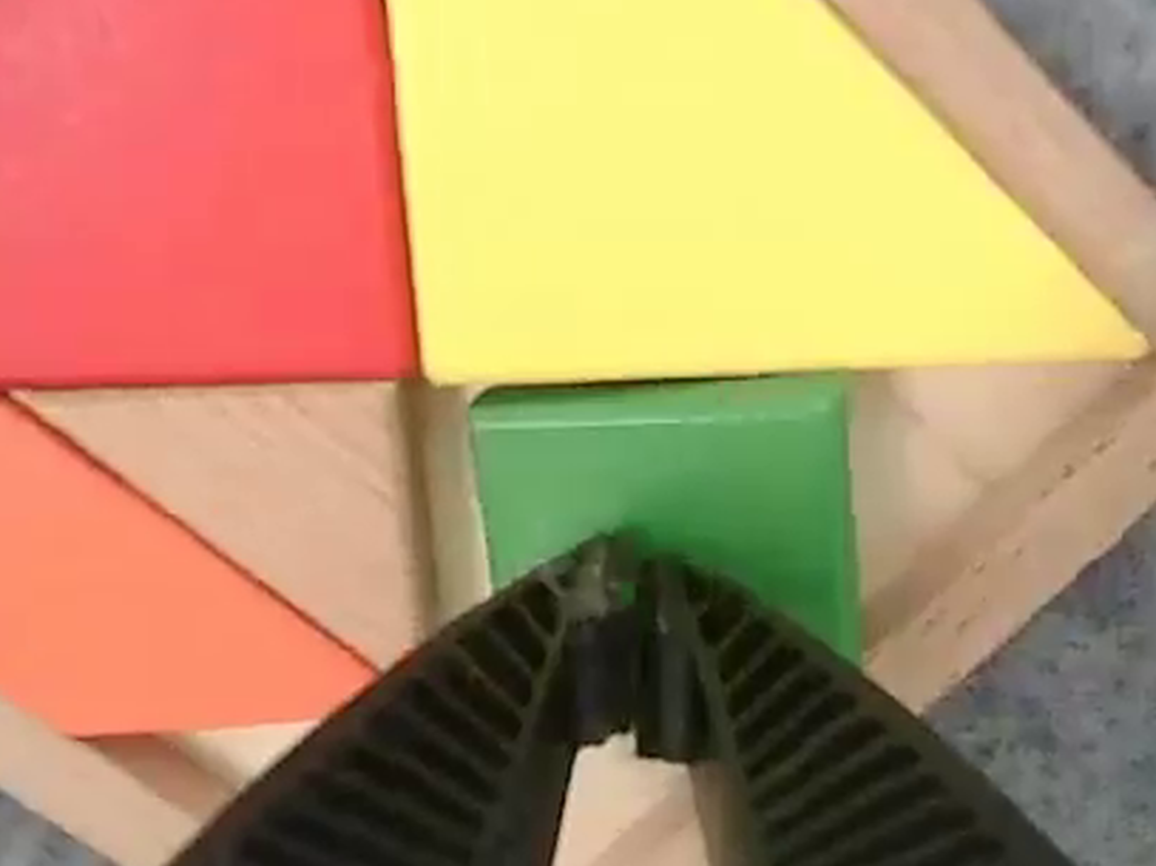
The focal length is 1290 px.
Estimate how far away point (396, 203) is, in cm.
11.4
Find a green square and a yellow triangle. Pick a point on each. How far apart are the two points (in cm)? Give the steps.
Green square: pixel (722, 475), depth ≈ 12.2 cm
Yellow triangle: pixel (671, 177), depth ≈ 11.6 cm
Difference in the image plane ≈ 2.8 cm
Depth difference = 12.2 − 11.6 = 0.6 cm
Total distance = √(difference in the image plane² + depth difference²) = √(2.8² + 0.6²) = 2.9 cm
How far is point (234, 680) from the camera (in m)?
0.129
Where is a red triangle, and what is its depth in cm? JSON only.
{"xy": [117, 166], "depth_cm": 11.1}
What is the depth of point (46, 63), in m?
0.108
